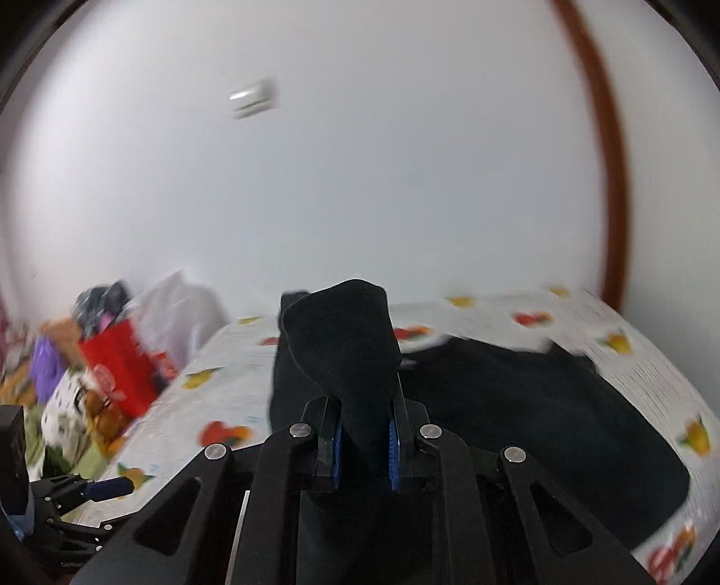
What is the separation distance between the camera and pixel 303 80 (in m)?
0.427

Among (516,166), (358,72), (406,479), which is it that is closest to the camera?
(406,479)

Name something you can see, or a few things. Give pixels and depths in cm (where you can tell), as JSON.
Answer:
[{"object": "plain white wall", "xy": [360, 157], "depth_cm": 49.6}, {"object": "small pale fixture", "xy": [252, 98], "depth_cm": 44.0}, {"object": "red bag", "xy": [119, 366]}, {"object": "pale plastic bag", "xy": [179, 310], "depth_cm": 56.4}]

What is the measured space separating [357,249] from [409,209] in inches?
5.43

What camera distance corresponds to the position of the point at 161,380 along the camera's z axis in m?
0.597

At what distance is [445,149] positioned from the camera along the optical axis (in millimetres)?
474

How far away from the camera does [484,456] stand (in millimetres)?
65

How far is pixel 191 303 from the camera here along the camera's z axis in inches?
23.25

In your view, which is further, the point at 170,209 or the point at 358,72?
the point at 170,209

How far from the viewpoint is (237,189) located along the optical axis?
0.534 meters

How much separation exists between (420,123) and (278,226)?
0.369 metres

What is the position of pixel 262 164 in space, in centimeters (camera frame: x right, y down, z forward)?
(-21.7, -30.6, 51.0)

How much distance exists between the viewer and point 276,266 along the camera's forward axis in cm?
59.9

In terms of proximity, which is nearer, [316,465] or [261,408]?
[316,465]

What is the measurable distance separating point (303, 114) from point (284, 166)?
0.399 feet

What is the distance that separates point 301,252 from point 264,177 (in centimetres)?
18.6

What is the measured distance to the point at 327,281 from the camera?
0.606m

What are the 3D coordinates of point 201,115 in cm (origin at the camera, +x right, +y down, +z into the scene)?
(-38.4, -45.6, 45.5)
